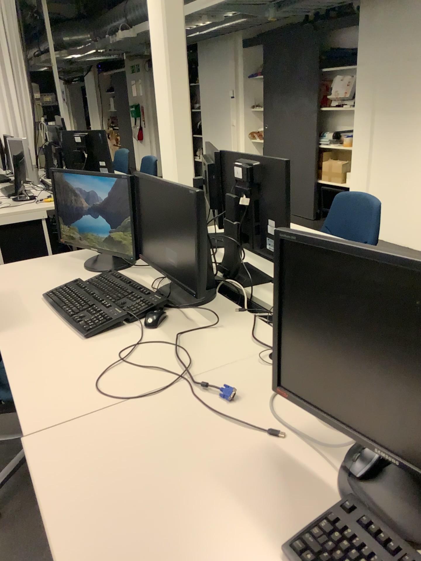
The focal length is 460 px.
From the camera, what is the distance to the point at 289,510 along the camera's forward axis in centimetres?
85

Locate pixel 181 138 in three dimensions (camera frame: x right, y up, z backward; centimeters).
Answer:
(-21, 105, -357)

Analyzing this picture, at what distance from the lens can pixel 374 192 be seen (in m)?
4.60

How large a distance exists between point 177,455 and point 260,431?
197 mm

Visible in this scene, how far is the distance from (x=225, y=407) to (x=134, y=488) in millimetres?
312

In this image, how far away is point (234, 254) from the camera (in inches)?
79.6

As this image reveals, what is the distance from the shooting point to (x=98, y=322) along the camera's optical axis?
159 cm

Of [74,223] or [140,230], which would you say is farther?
[74,223]

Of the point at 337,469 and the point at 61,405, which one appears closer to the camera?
the point at 337,469

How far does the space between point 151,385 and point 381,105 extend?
4.02 metres

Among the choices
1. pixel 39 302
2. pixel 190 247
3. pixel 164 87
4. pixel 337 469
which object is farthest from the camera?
pixel 164 87

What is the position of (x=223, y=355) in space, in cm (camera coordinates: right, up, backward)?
(4, -24, -137)

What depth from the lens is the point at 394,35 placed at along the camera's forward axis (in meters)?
4.08

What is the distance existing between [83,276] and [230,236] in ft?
2.15

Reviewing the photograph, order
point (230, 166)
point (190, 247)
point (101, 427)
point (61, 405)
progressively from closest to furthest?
point (101, 427)
point (61, 405)
point (190, 247)
point (230, 166)

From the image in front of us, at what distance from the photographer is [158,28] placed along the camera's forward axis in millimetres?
3438

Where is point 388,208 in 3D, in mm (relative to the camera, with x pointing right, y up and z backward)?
(1762, 653, -4586)

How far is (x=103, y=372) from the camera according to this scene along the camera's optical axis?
4.33 ft

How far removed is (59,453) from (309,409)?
0.57m

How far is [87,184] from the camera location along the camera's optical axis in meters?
2.14

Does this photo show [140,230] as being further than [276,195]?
Yes

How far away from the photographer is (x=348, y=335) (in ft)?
2.69

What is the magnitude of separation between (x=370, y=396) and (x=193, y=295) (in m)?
0.97
